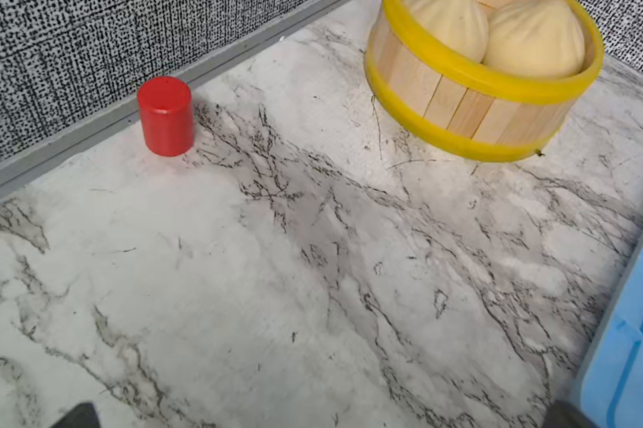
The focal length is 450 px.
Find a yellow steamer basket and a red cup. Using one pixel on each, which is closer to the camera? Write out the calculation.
Yellow steamer basket: pixel (488, 115), depth ≈ 29.3 cm
Red cup: pixel (164, 98), depth ≈ 25.2 cm
Comparison: 25.2 < 29.3
Closer to the camera: red cup
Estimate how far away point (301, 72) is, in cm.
34.3
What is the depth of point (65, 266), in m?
0.22
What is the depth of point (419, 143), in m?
0.32
